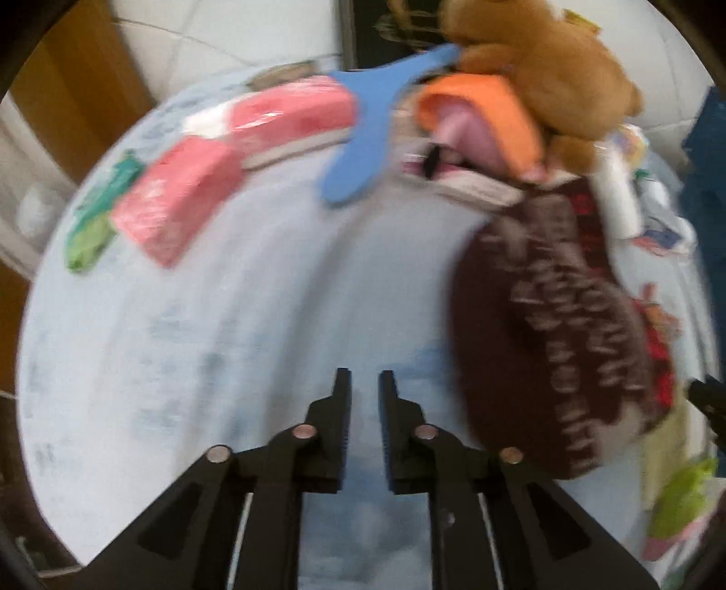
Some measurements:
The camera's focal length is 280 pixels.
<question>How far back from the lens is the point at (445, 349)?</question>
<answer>From the lens, the point at (445, 349) is about 6.7 in away.</answer>
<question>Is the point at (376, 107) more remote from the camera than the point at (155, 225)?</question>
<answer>Yes.</answer>
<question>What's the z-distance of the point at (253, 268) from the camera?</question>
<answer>In camera coordinates, the point at (253, 268) has a depth of 7.6 in.</answer>
